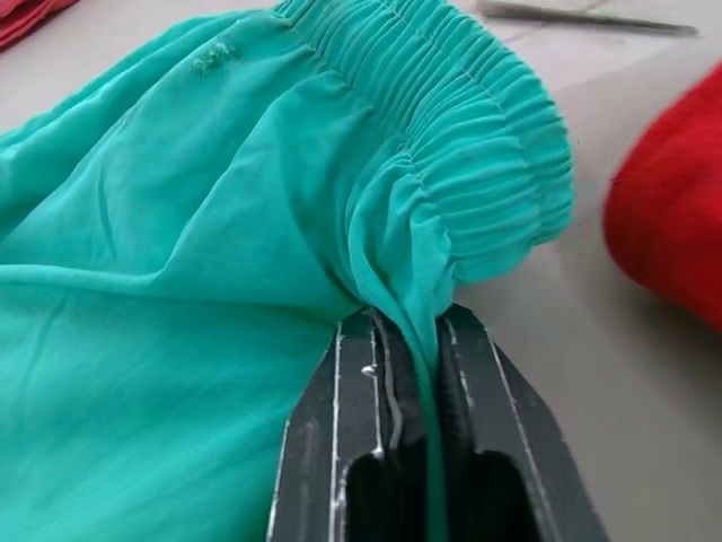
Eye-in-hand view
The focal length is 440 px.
Which one is closer up, the spot at <148, 209> or the spot at <438, 113>? The spot at <438, 113>
distance from the gathered elastic waistband seen at <474, 169> to the spot at <212, 405>? 3 in
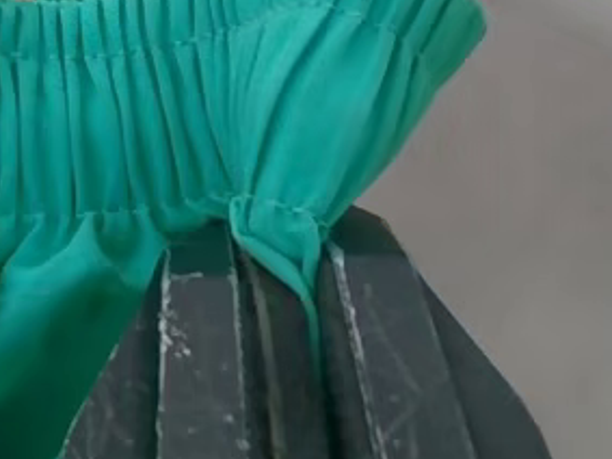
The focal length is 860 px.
distance from the gathered waistband seen at <40, 92> to the spot at <137, 273>? 1 in
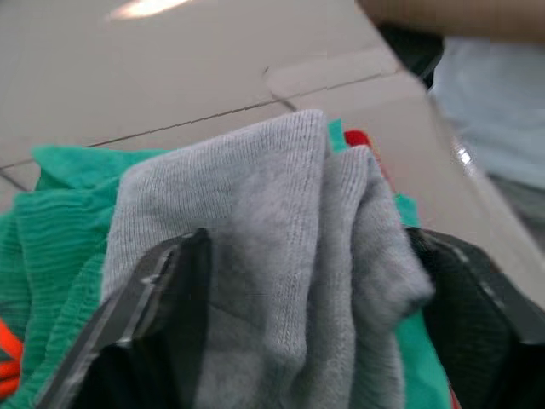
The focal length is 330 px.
distance from the spot at <188, 170> to the spot at <276, 311>? 2 in
